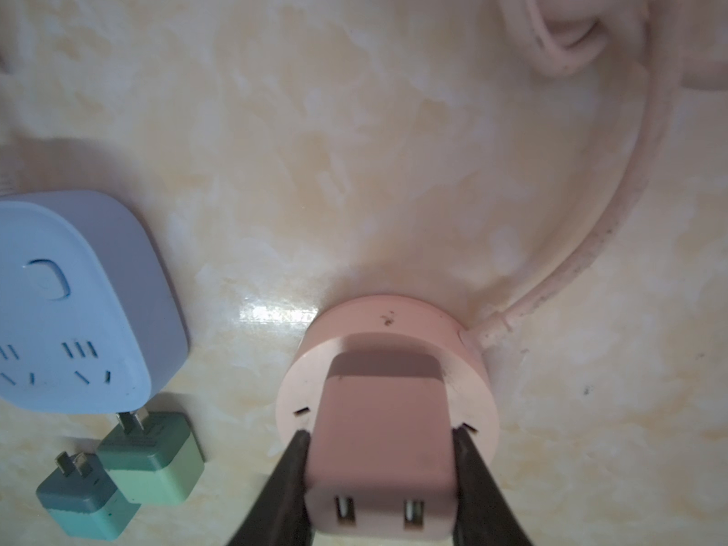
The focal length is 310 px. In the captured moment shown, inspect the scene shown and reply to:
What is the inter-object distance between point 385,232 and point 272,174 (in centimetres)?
5.3

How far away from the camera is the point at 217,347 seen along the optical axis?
16.9 cm

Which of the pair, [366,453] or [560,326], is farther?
[560,326]

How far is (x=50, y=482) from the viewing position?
204 millimetres

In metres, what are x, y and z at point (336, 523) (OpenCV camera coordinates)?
(-0.007, 0.060, 0.078)

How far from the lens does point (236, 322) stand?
0.161 meters

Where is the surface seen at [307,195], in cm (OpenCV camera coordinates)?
(-2.4, -3.1, 13.1)

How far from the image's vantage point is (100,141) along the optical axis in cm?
13.5

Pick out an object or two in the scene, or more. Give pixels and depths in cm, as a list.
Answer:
- pink plug (382, 472): 7.5 cm
- pink round socket (382, 321): 12.3 cm

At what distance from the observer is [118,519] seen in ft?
0.695

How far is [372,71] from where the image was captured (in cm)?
11.1

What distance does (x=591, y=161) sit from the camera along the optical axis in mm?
111

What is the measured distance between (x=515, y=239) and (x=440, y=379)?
0.212ft

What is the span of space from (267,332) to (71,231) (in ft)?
0.278

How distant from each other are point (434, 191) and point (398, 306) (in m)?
0.048

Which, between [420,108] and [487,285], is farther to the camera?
[487,285]

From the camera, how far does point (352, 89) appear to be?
0.375 ft

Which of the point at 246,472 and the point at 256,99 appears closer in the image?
the point at 256,99
